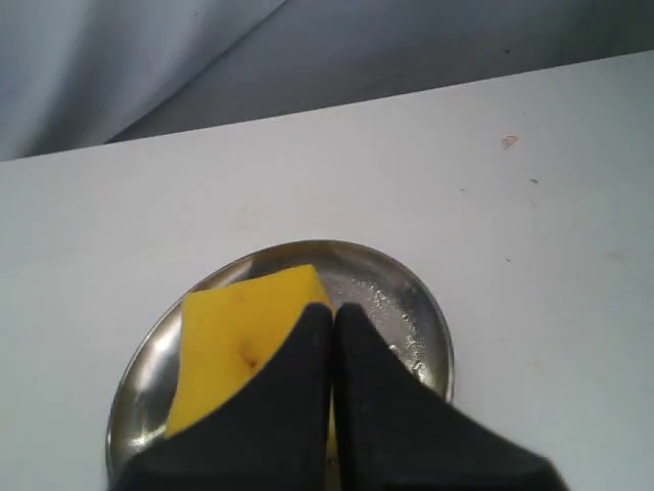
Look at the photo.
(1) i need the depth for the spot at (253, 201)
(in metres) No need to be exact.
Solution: approx. 0.57 m
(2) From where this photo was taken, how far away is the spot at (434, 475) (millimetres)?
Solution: approx. 51 mm
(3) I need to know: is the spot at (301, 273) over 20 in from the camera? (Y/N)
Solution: N
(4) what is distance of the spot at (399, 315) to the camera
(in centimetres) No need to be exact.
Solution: approx. 40 cm
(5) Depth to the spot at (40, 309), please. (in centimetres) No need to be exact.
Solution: approx. 54 cm
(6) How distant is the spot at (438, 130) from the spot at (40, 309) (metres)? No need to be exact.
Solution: approx. 0.47 m
